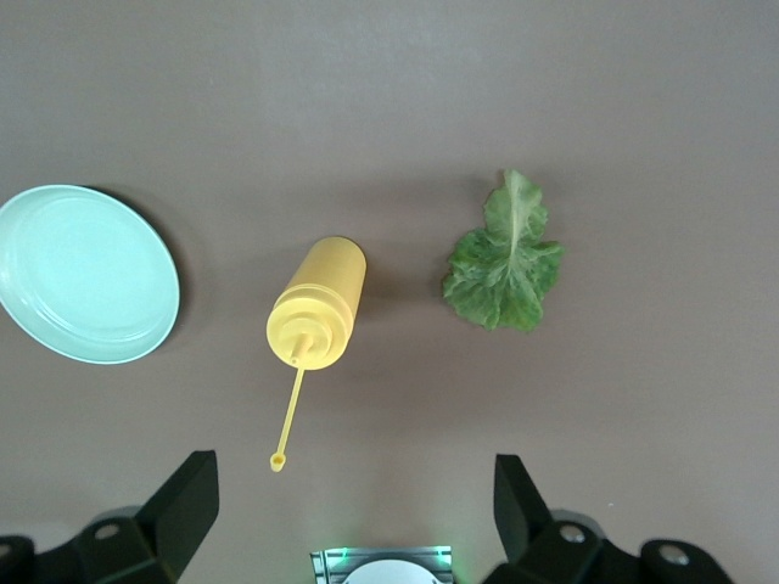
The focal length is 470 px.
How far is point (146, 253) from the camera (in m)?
0.50
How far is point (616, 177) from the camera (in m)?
0.46
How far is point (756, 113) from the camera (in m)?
0.44
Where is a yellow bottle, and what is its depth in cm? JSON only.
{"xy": [312, 316], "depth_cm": 34.1}
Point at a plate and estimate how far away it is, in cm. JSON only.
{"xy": [88, 273], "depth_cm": 50.8}
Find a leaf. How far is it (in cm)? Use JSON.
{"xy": [502, 276], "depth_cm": 48.6}
